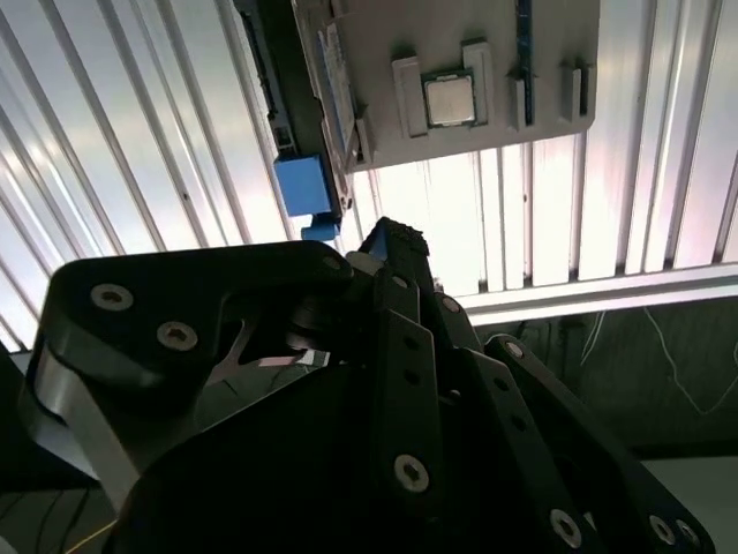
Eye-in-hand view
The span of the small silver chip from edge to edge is 0.03m.
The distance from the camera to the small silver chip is 0.31m.
